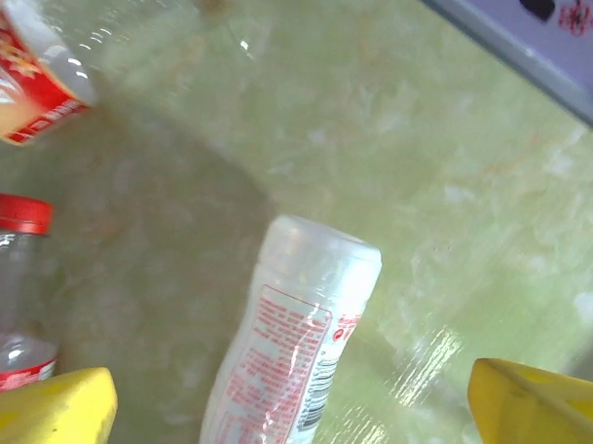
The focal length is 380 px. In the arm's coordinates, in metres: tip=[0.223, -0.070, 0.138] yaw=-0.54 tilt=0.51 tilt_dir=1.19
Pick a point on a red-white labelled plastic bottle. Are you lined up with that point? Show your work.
Red-white labelled plastic bottle: at (316, 273)
Spot straight below the gripper: (304, 331)
Gap right in the image: about 0.005 m
Gap up in the image: about 0.024 m
Image right, in the arm's axes = (cos(yaw), sin(yaw)) = (cos(-0.54), sin(-0.54)) = (0.858, -0.514)
Image up, in the arm's axes = (-sin(yaw), cos(yaw)) = (0.514, 0.858)
Move = gap right * image right + gap up * image up = 0.005 * (0.858, -0.514) + 0.024 * (0.514, 0.858) = (0.017, 0.018) m
Goal = tip + move = (0.223, -0.070) + (0.017, 0.018) = (0.240, -0.052) m
Length of the move = sqrt(0.017^2 + 0.018^2) = 0.025 m
Lined up (within 0.02 m)? 0.025 >= 0.02, so no
